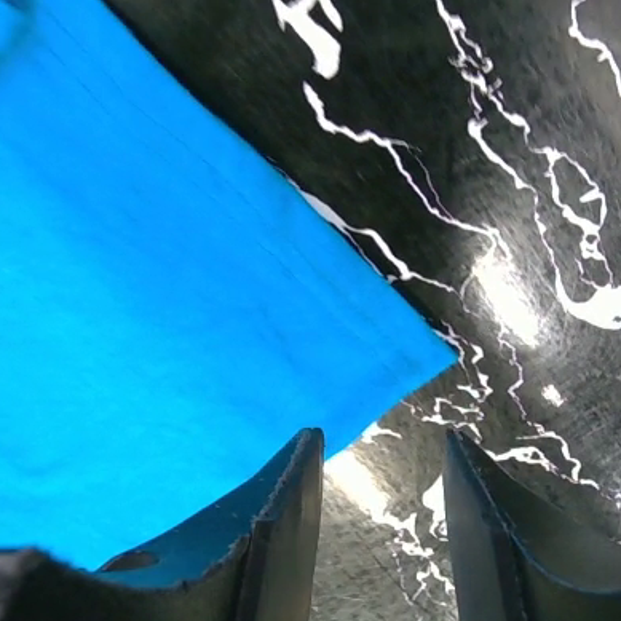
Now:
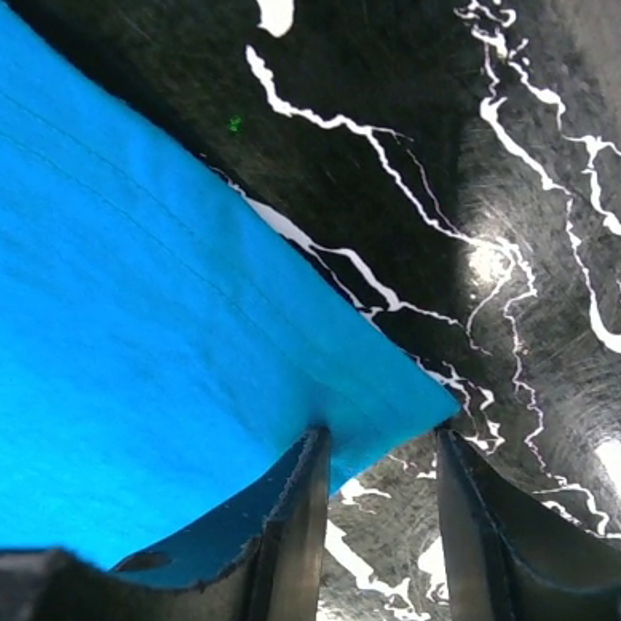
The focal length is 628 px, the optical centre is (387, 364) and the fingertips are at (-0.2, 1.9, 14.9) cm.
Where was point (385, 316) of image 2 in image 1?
[399, 284]
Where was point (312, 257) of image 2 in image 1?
[345, 236]
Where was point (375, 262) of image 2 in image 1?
[392, 241]
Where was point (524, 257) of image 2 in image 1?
[503, 239]
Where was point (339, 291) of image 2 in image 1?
[365, 262]
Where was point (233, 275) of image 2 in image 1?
[289, 248]
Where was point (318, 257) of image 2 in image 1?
[350, 236]
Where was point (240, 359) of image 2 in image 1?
[290, 314]
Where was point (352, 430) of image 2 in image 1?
[375, 378]
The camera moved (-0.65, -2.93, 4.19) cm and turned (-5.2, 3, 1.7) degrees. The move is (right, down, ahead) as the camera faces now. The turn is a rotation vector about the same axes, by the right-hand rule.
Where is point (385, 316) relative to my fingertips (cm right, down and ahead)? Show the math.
In image 1: (399, 284)
Lens distortion: small
With the camera's turn undone = (399, 284) rotated by (5.2, -3, -1.7) degrees = (363, 225)
Disparity in y = 225 − 316 = -91 px
Pixels from centre = 225 − 364 = -139 px
Depth = (focal length × move down − pixels from centre × move ahead) / disparity = (628 × (-2.93) − (-139) × 4.19) / (-91) = (-1840.04 − (-582.41)) / (-91) = -1257.63 / (-91) = 13.8 cm
Right of the camera = (x − centre x) × depth / focal length = (385 − 387) × 13.8 / 628 = 0.0 cm
Down from the camera = (y − centre y) × depth / focal length = (316 − 364) × 13.8 / 628 = -1.1 cm
Offset = (right, down, depth) − fingertips = (0.0, -1.1, 13.8) − (-0.2, 1.9, 14.9) = (0.2, -3.0, -1.1) cm
Between the fingers? no
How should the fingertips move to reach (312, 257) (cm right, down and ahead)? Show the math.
In image 1: (345, 236)
Lens distortion: small
With the camera's turn undone = (345, 236) rotated by (5.2, -3, -1.7) degrees = (306, 176)
Disparity in y = 176 − 257 = -81 px
Pixels from centre = 176 − 364 = -188 px
Depth = (focal length × move down − pixels from centre × move ahead) / disparity = (628 × (-2.93) − (-188) × 4.19) / (-81) = (-1840.04 − (-787.72)) / (-81) = -1052.32 / (-81) = 13.0 cm
Right of the camera = (x − centre x) × depth / focal length = (312 − 387) × 13.0 / 628 = -1.6 cm
Down from the camera = (y − centre y) × depth / focal length = (257 − 364) × 13.0 / 628 = -2.2 cm
Offset = (right, down, depth) − fingertips = (-1.6, -2.2, 13.0) − (-0.2, 1.9, 14.9) = (-1.4, -4.1, -1.9) cm
Between the fingers? no
